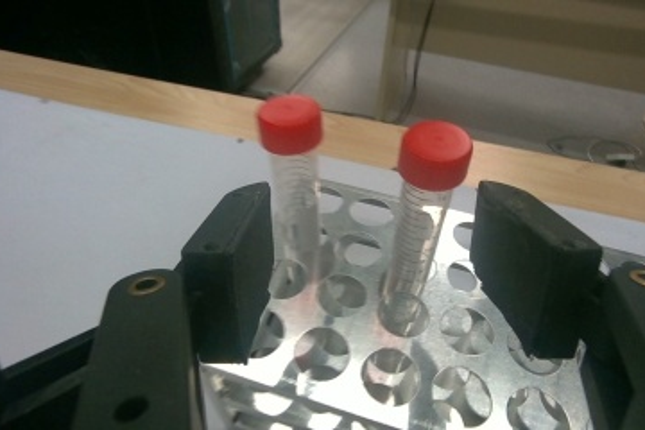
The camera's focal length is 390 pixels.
How much jaw opening does the red screw cap located at 289,117 require? Answer: Approximately 19 mm
Tell me the distance between the camera and the red screw cap located at 289,117. Answer: Approximately 120 mm
